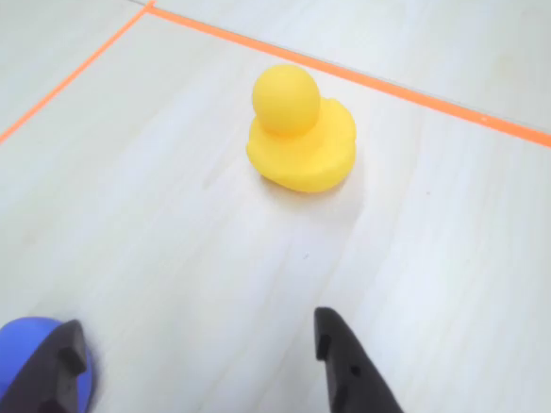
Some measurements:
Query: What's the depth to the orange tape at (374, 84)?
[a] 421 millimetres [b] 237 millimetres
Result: [b]
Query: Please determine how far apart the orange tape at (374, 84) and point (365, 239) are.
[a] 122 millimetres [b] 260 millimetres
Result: [a]
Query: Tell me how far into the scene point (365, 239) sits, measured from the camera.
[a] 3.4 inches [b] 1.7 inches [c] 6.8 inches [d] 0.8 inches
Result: [c]
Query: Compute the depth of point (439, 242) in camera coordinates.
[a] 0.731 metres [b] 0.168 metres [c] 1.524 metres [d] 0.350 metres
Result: [b]
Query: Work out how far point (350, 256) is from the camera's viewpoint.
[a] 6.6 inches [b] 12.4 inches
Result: [a]
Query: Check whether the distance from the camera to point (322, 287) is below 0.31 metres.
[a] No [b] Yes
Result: [b]
